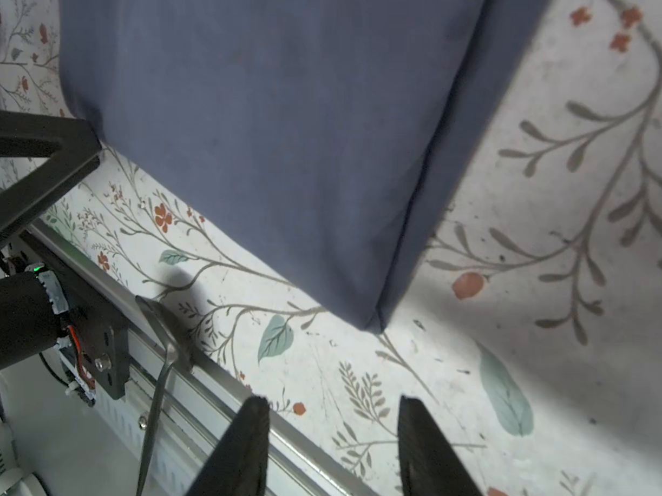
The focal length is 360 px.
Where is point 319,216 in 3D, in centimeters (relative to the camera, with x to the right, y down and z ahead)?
(-0.4, -1.1, 12.7)

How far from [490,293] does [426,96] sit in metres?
0.06

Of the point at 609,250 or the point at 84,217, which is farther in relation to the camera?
the point at 84,217

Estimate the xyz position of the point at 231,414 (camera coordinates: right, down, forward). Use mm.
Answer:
(-56, 88, 216)

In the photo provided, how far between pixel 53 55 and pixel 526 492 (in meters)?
0.34

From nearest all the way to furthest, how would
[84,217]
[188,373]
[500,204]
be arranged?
[500,204] → [188,373] → [84,217]

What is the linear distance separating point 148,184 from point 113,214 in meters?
0.05

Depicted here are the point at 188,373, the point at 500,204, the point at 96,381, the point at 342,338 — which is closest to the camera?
the point at 500,204

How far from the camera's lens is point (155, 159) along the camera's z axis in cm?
16.4

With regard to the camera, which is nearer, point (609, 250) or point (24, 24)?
point (609, 250)

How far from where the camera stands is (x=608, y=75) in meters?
0.08

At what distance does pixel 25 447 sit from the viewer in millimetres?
573

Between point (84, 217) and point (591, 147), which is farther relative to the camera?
point (84, 217)

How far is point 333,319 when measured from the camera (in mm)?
153

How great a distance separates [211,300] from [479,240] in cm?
14.5

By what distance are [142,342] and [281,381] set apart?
0.13m

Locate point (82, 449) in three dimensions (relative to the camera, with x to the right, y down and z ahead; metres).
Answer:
(-0.262, 0.196, 0.402)

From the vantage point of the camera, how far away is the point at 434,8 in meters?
0.09

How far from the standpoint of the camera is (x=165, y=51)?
0.13 metres

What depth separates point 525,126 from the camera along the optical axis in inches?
3.75

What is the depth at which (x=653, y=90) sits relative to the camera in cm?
8.0

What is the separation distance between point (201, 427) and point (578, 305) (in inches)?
8.84

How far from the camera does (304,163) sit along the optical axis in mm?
120
